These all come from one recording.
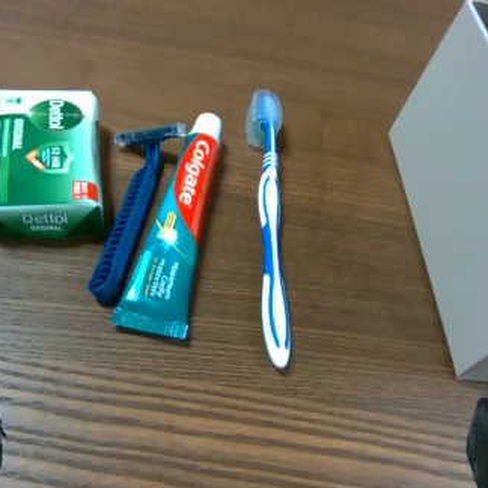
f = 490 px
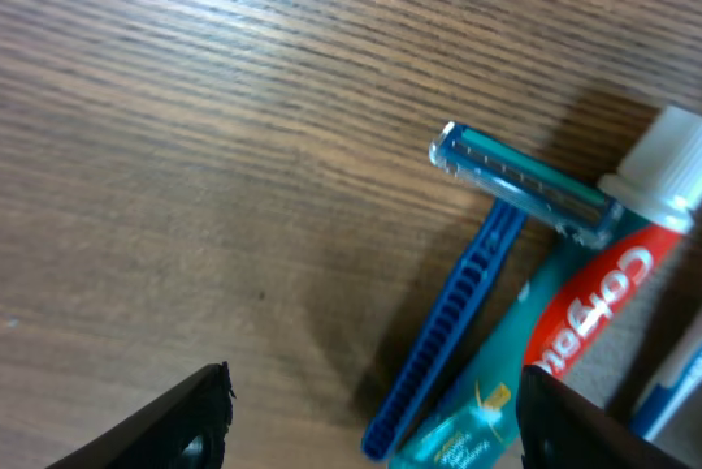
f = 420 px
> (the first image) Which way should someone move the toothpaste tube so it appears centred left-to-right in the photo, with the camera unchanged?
right
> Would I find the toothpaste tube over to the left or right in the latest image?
right
